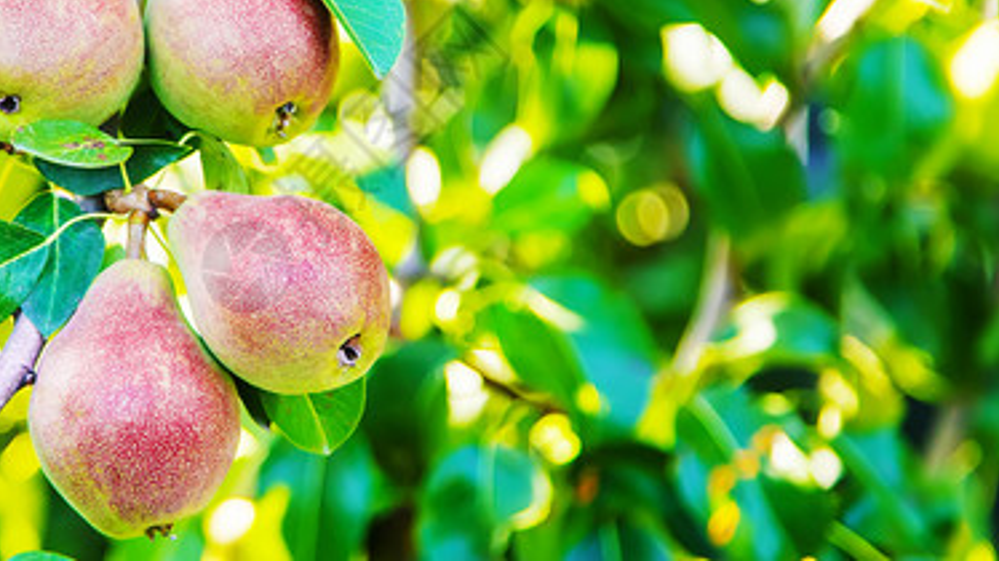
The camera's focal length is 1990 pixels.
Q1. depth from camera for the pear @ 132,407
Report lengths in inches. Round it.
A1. Roughly 23in.

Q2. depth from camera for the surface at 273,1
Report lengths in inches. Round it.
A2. Roughly 25in.

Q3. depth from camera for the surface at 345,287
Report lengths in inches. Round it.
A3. Roughly 24in.

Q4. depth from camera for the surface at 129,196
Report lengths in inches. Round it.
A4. Roughly 26in.

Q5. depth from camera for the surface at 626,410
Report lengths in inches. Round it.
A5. Roughly 35in.

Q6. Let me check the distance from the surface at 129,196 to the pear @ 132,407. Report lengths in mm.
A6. About 88mm, straight-line.

